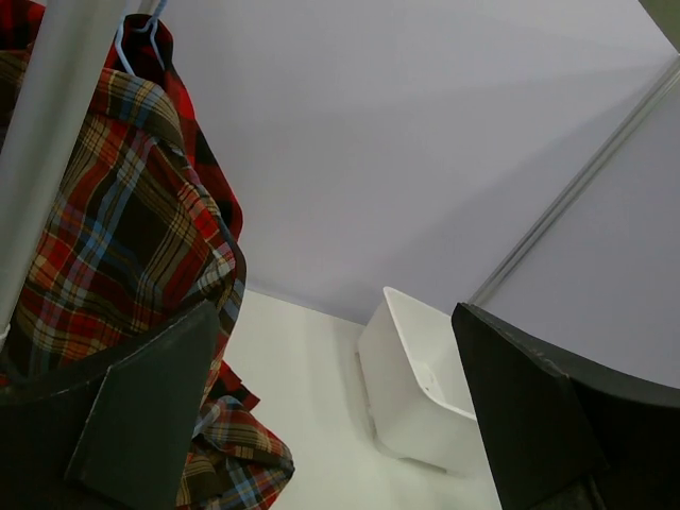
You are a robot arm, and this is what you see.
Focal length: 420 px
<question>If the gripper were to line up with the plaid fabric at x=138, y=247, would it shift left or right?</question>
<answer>Left.</answer>
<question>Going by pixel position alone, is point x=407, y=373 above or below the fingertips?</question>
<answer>Below.</answer>
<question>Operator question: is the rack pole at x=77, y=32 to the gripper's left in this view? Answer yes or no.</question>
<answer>Yes.</answer>
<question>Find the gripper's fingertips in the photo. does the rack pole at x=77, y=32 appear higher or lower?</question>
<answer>Higher.</answer>
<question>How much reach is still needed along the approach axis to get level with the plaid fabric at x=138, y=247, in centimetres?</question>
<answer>Roughly 12.1cm.</answer>
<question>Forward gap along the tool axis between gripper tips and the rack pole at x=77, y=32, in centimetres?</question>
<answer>Roughly 7.1cm.</answer>
